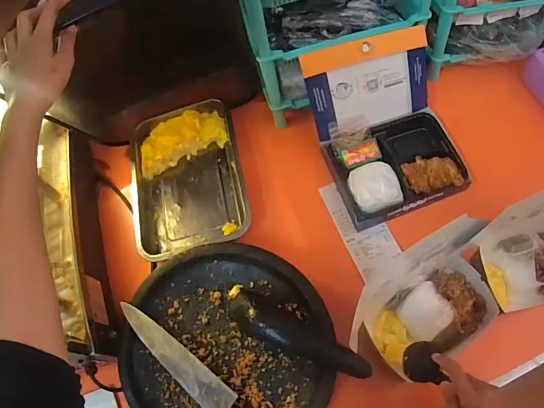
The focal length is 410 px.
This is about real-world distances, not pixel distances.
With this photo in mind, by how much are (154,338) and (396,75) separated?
1.941 ft

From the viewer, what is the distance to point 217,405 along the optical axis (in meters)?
0.541

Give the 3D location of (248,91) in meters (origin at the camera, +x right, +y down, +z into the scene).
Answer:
(-0.054, -0.236, 0.837)

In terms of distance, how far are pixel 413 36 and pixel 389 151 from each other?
21.3 cm

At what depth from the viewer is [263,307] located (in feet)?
2.037

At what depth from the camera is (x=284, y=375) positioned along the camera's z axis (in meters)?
0.568

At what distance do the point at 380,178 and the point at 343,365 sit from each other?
1.048 feet

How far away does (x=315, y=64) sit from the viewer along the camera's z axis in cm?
61.9

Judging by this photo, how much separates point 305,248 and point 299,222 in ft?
0.182

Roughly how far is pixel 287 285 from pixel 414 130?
0.376 metres

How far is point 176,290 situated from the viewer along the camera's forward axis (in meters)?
0.650

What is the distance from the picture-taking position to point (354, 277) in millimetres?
634

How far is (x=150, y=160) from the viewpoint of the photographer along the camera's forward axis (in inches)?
30.73

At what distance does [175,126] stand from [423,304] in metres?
0.575

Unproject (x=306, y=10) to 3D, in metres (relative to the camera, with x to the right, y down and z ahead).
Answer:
(0.046, -0.314, 0.605)

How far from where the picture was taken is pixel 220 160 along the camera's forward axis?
794 millimetres

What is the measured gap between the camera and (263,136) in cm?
81.4

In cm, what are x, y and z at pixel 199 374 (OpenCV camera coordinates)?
(-11.4, 24.9, 56.3)
